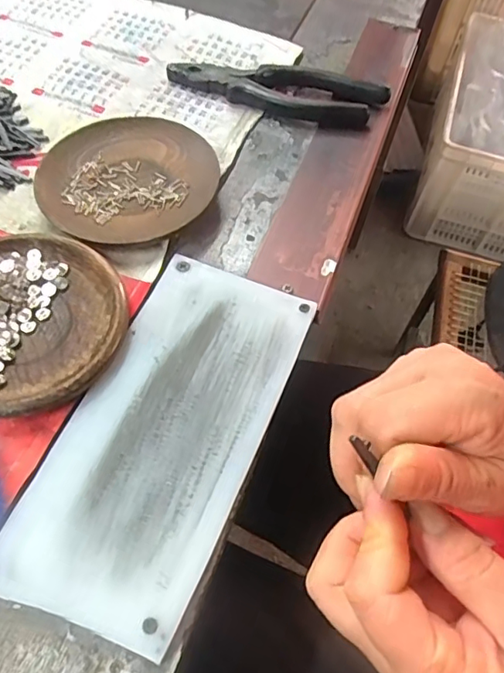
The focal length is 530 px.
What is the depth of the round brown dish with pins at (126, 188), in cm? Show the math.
Opposite edges: (33, 180), (219, 180)
Actual span across the line of sight ≈ 12.5 cm
Span in the image = 219 - 33 = 186 px
Distance from the camera = focal length · actual span / span in the image = 530 · 12.5 / 186 = 35.6 cm
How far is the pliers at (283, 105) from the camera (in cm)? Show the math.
Opposite edges: (168, 64), (369, 110)
Actual span across the line of sight ≈ 16.2 cm
Span in the image = √((369 - 168)² + (110 - 64)²) = 206 px
Distance from the camera = focal length · actual span / span in the image = 530 · 16.2 / 206 = 41.7 cm
